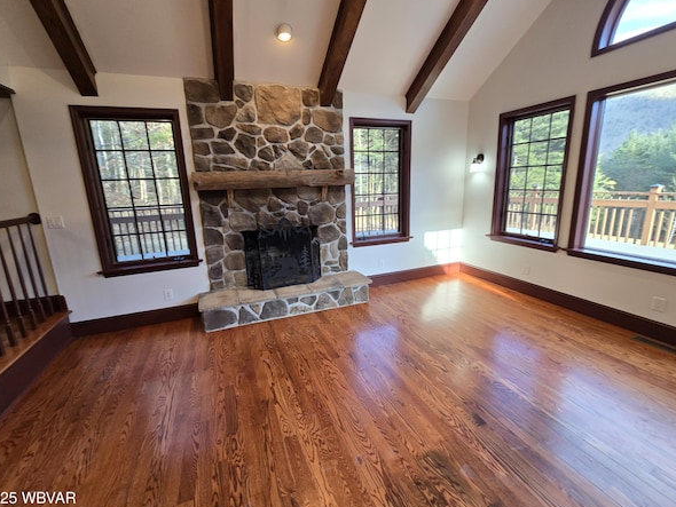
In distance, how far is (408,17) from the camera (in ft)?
10.0

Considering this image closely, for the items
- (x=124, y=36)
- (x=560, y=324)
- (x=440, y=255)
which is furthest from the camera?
(x=440, y=255)

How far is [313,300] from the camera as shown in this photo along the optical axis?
3569mm

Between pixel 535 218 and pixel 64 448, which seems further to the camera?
pixel 535 218

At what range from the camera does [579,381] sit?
227cm

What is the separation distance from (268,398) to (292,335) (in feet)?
2.97

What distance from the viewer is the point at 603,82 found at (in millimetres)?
2927

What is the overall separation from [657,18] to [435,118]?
2.18m

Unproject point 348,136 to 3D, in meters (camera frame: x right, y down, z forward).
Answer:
(0.14, -1.48, 3.85)

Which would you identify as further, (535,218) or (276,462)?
(535,218)

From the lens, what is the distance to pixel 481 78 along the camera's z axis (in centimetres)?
407

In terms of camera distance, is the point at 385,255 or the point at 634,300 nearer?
the point at 634,300

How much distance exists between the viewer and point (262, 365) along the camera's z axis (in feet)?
8.47

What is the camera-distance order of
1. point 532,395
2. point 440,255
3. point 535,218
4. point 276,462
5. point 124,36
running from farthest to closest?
point 440,255, point 535,218, point 124,36, point 532,395, point 276,462

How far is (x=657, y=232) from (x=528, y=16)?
265 cm

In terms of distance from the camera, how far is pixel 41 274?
298 cm

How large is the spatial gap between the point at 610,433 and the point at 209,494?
2.25 meters

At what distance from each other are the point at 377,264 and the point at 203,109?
113 inches

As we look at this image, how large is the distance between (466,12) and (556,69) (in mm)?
1230

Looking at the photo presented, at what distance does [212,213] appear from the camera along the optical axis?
11.2ft

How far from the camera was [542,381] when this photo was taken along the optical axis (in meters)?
2.28

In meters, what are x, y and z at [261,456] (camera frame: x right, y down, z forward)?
(-0.43, 1.13, 1.73)

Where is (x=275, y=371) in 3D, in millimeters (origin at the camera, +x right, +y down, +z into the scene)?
(-509, 959, 2503)
